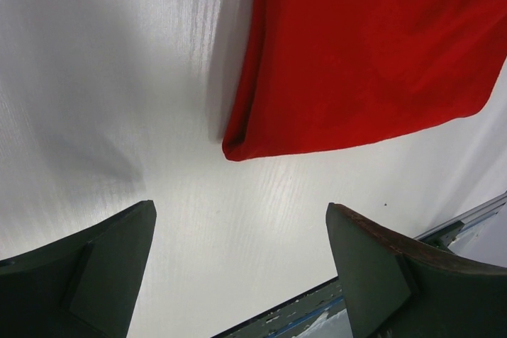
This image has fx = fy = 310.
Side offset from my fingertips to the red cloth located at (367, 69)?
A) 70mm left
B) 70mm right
B) 70mm right
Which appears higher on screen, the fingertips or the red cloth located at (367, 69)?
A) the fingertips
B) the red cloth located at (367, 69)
B) the red cloth located at (367, 69)
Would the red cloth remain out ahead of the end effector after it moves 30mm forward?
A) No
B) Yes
B) Yes
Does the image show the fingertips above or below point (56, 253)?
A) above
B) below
A) above
